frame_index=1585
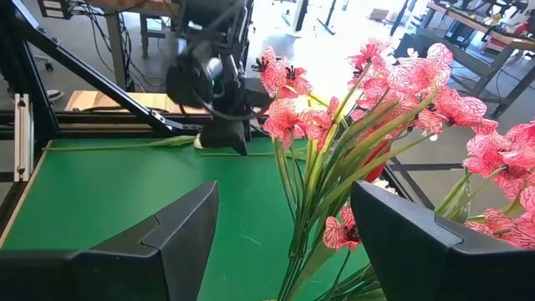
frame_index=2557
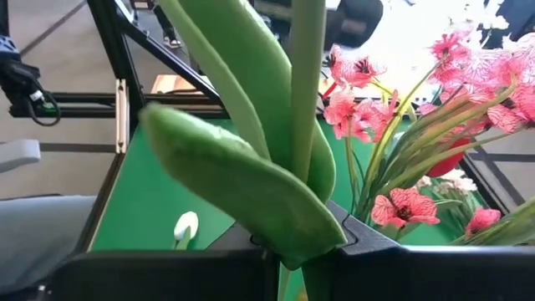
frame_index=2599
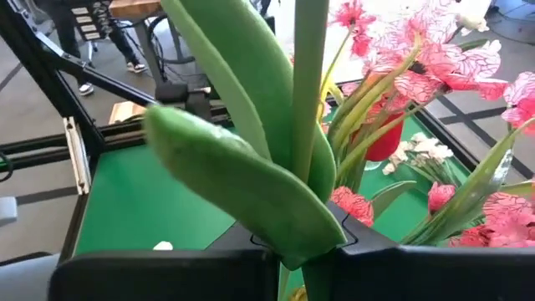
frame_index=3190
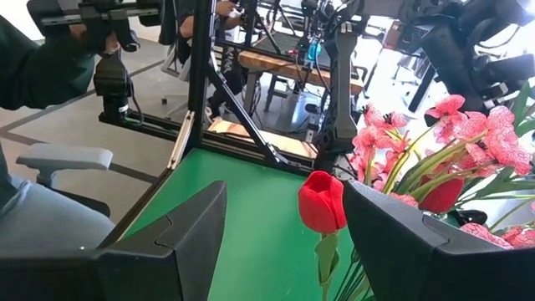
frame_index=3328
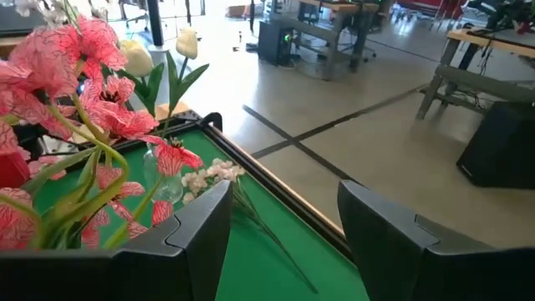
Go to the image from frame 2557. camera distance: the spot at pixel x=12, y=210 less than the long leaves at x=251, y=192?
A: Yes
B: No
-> B: No
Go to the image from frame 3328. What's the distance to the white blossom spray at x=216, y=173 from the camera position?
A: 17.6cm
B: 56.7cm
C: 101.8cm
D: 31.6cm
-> B: 56.7cm
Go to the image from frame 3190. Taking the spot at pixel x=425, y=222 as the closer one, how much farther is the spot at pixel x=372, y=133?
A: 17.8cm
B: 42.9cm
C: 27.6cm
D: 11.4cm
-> A: 17.8cm
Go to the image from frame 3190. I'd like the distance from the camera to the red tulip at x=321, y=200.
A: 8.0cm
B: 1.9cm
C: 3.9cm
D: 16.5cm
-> D: 16.5cm
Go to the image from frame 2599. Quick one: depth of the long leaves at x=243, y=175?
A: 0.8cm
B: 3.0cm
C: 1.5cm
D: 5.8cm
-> D: 5.8cm
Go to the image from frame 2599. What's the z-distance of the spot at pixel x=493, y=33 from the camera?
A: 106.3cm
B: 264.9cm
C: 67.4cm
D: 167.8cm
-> B: 264.9cm
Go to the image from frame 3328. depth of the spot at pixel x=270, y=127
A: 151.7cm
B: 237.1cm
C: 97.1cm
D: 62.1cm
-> B: 237.1cm
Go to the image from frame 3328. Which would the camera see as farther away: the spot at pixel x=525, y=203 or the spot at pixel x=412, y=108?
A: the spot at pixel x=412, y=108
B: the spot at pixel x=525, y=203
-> A: the spot at pixel x=412, y=108
